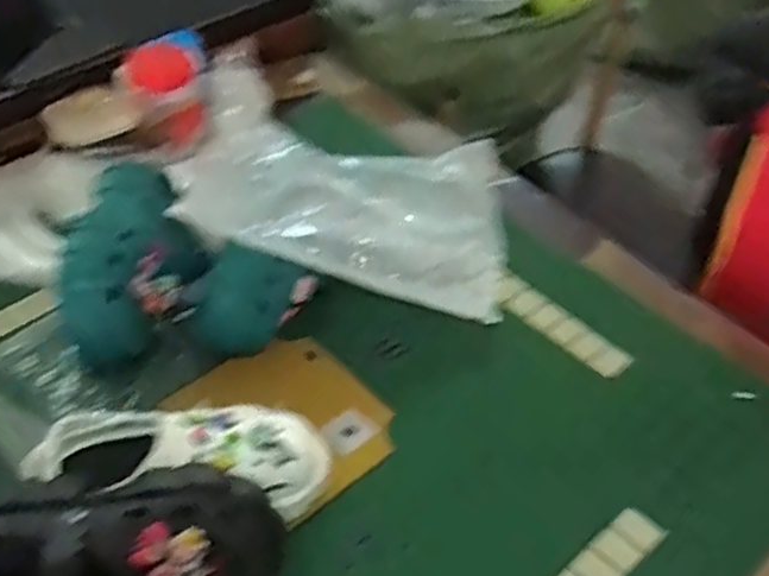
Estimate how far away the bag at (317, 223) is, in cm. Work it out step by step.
Opposite edges: (169, 212), (507, 240)
Physical size ≈ 41.1 cm
Apparent size = sqrt((507 - 169)^2 + (240 - 212)^2) = 339 px
Focal length ≈ 780 px
Depth = focal length * physical size / apparent size = 780 * 41.1 / 339 = 94.6 cm
